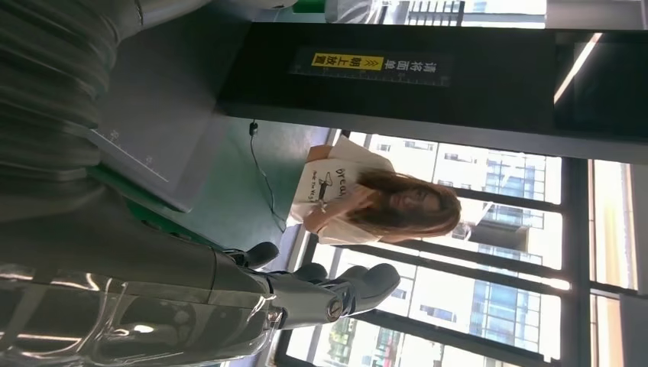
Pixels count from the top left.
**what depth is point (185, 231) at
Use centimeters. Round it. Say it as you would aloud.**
Forty-five centimetres

